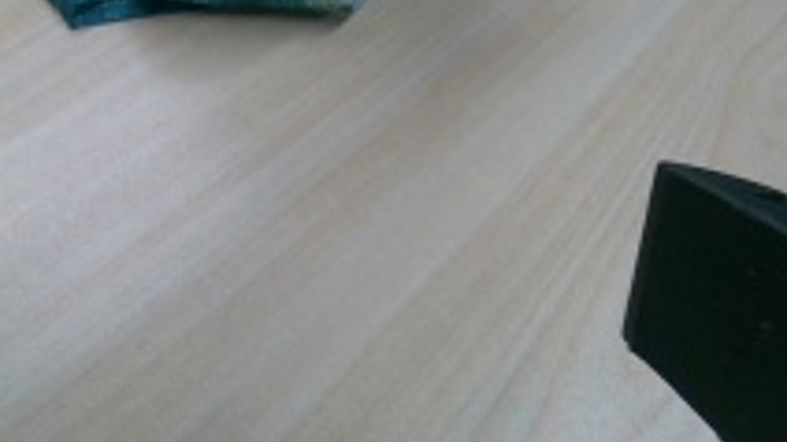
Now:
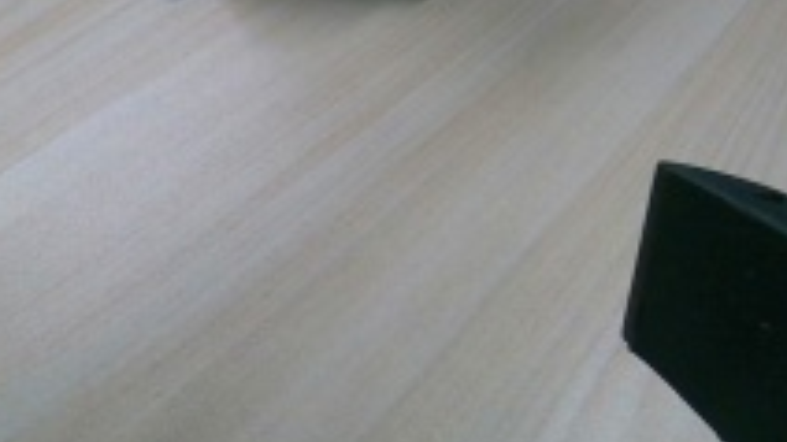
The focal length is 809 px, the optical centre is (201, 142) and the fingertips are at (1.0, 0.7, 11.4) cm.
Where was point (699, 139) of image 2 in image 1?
[603, 172]
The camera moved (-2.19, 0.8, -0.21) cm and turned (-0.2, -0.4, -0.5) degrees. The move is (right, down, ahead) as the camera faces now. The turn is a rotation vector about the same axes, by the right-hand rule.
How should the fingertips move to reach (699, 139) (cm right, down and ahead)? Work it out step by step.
Match in image 1: (603, 172)
Lens distortion: small
With the camera's turn undone = (603, 172) rotated by (0.2, 0.4, 0.5) degrees = (610, 173)
Disparity in x = 610 - 699 = -89 px
Pixels from centre = 610 - 201 = 409 px
Depth = (focal length * move right - pixels from centre * move ahead) / disparity = (809 * (-2.19) - 409 * (-0.21)) / (-89) = (-1771.71 - (-85.89)) / (-89) = -1685.82 / (-89) = 18.9 cm
Right of the camera ≈ 11.8 cm
Down from the camera ≈ -0.1 cm
Offset = (right, down, depth) - fingertips = (11.8, -0.1, 18.9) - (1.0, 0.7, 11.4) = (10.8, -0.8, 7.5) cm
Would the fingertips close on that exact spot? no
